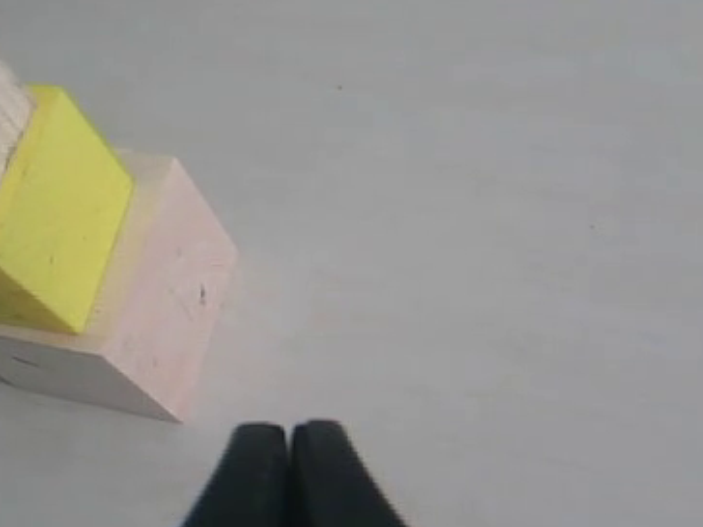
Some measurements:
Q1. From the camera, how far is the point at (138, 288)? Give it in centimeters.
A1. About 33.0 cm

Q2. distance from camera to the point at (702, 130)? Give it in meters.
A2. About 0.399 m

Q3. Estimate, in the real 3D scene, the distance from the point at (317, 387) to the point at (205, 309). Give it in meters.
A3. About 0.056 m

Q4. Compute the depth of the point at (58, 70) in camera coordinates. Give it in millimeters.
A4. About 487 mm

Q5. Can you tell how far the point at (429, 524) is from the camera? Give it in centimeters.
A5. About 35.2 cm

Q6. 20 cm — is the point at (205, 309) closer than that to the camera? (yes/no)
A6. No

